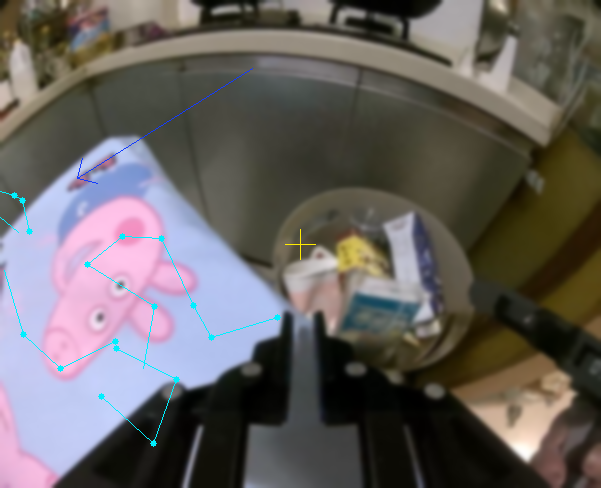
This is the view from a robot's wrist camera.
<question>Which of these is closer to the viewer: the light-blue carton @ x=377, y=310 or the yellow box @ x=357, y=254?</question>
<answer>the light-blue carton</answer>
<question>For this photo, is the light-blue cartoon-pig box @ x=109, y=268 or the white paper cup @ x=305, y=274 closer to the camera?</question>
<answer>the light-blue cartoon-pig box</answer>
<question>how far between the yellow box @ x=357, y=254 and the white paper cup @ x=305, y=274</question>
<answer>5.5 centimetres</answer>
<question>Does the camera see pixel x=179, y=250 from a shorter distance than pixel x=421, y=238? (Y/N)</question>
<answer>Y</answer>
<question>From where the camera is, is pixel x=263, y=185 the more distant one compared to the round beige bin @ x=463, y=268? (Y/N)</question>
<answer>Y</answer>
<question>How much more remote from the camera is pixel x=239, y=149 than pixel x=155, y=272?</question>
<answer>36.8 centimetres</answer>
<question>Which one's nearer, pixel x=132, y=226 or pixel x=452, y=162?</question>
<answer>pixel x=132, y=226</answer>
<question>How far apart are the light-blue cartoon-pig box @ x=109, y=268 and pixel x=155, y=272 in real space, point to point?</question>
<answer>4.9 centimetres</answer>
